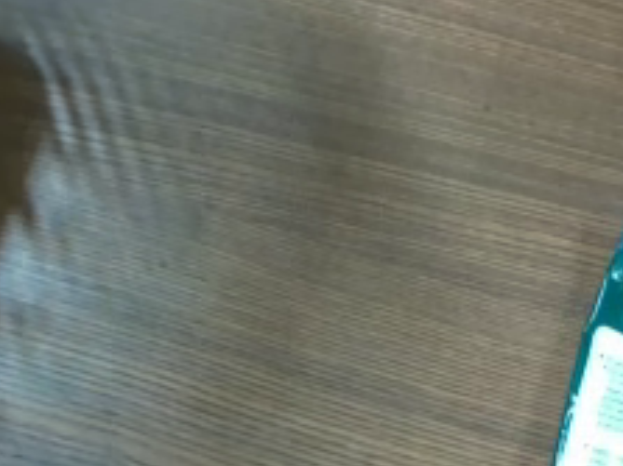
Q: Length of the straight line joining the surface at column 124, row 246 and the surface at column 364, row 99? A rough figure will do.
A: 11cm
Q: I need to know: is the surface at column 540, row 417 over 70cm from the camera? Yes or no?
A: no
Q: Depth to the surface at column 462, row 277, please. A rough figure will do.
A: 35cm
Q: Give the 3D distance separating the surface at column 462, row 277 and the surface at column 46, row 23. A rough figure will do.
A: 19cm
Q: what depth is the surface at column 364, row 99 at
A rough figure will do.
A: 37cm
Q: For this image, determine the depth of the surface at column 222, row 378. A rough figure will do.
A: 34cm
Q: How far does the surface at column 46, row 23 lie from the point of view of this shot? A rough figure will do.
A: 38cm
